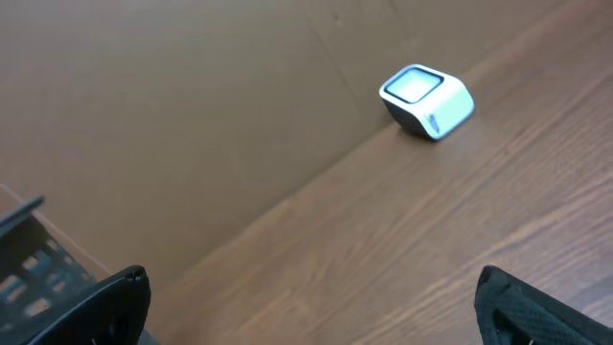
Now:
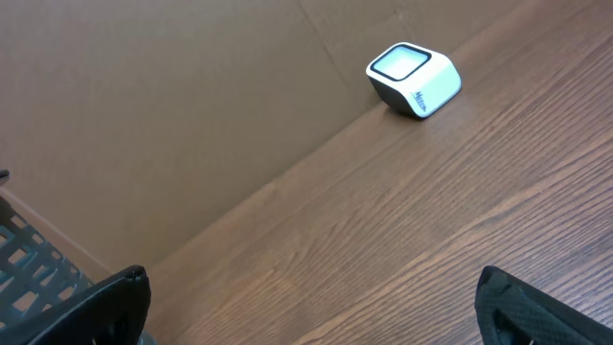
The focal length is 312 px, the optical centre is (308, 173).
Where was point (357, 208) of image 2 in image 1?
[373, 230]
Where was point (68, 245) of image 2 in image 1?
[87, 261]
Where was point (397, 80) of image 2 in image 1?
[410, 102]
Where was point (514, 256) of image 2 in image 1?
[534, 285]
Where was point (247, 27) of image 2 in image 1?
[264, 51]
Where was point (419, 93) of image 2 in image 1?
[432, 116]
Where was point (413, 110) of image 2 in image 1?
[426, 132]
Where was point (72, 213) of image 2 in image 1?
[92, 229]
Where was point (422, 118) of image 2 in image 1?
[436, 140]
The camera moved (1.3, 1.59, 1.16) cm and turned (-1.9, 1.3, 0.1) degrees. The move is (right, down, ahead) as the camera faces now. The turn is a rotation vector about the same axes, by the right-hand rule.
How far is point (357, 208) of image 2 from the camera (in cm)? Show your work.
Match in image 1: (373, 230)
Lens distortion: small
Corrected for the turn = (373, 230) rotated by (1.9, -1.3, -0.1) degrees = (365, 219)
Disparity in y = 219 - 208 = 11 px
Pixels from centre = 219 - 173 = 46 px
Depth = (focal length · move down - pixels from centre · move ahead) / disparity = (312 · 1.59 - 46 · 1.16) / 11 = (496.08 - 53.36) / 11 = 442.72 / 11 = 40.2 cm
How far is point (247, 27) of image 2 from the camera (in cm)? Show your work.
Match in image 1: (264, 51)
Lens distortion: small
Corrected for the turn = (264, 51) rotated by (1.9, -1.3, -0.1) degrees = (256, 39)
Disparity in y = 39 - 27 = 12 px
Pixels from centre = 39 - 173 = -134 px
Depth = (focal length · move down - pixels from centre · move ahead) / disparity = (312 · 1.59 - (-134) · 1.16) / 12 = (496.08 - (-155.44)) / 12 = 651.52 / 12 = 54.3 cm
